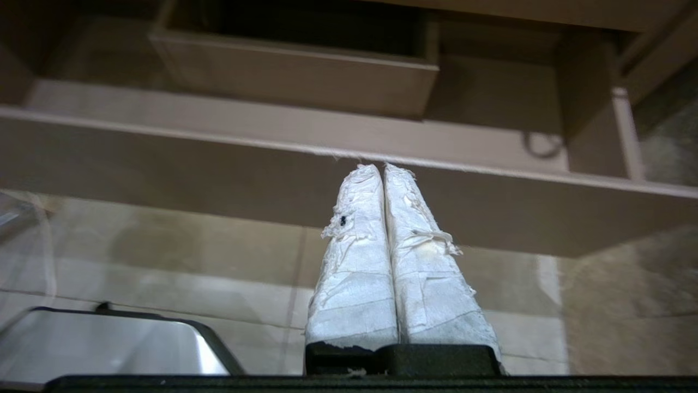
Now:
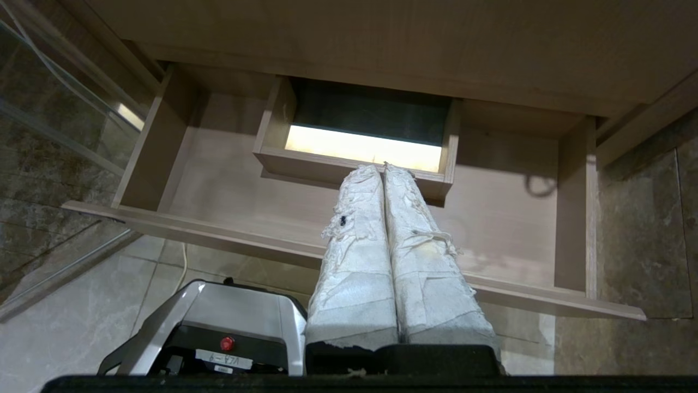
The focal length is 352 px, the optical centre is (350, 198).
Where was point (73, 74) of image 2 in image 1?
out of view
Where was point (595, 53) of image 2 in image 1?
out of view
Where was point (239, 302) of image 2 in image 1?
[106, 338]
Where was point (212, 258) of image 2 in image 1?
[96, 278]
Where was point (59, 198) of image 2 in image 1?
out of view
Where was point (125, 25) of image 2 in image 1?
out of view
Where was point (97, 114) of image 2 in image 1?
out of view
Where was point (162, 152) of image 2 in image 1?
out of view
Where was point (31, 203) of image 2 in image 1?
out of view
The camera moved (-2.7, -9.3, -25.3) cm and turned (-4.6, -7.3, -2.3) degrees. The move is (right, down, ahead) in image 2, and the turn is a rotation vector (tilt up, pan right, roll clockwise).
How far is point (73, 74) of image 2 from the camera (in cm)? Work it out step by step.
Match in image 1: out of view, so can't triangulate
Depth by eye ≈ 72.2 cm
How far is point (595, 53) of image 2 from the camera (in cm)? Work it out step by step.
Match in image 1: out of view, so can't triangulate
Depth by eye ≈ 50.1 cm
